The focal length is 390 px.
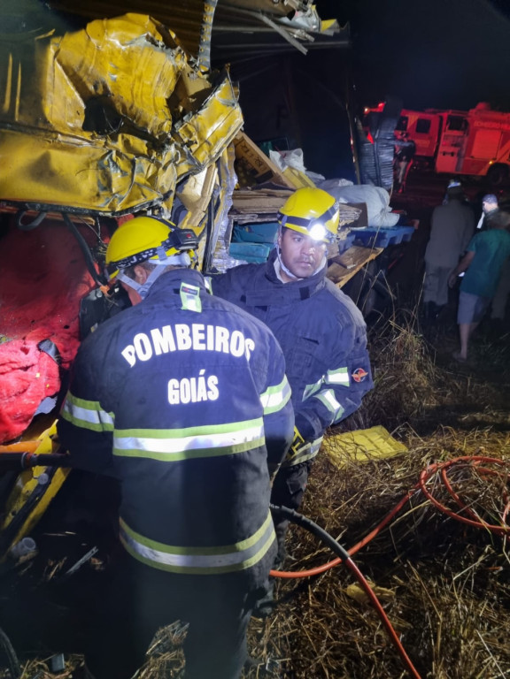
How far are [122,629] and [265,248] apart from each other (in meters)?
3.83

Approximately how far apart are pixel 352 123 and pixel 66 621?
9.18m

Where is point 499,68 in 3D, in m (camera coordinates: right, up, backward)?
(11.08, 12.28, -17.78)

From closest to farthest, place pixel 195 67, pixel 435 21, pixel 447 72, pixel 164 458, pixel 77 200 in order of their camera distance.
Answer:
pixel 164 458 < pixel 77 200 < pixel 195 67 < pixel 435 21 < pixel 447 72

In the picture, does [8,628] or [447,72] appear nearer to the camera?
[8,628]

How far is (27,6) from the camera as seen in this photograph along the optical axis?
7.54 feet

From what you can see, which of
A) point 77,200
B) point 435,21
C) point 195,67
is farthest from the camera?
point 435,21

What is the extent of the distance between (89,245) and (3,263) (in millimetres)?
642

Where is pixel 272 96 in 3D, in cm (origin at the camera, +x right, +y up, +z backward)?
(36, 509, -823)

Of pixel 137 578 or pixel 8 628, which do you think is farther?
pixel 8 628

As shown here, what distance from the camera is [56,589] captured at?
255cm

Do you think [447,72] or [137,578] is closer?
[137,578]

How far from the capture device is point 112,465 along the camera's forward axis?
182 centimetres

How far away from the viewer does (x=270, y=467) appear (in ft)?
7.32

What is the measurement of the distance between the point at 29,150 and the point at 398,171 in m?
12.5

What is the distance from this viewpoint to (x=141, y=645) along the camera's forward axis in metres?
1.82

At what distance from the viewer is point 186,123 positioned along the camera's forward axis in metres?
3.21

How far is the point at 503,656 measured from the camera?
229cm

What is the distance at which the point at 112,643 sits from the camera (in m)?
1.84

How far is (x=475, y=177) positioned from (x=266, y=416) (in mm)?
16364

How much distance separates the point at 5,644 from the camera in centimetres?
210

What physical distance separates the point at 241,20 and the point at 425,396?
5.19 metres

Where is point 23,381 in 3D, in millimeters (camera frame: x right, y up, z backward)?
(-1431, -260, -2428)
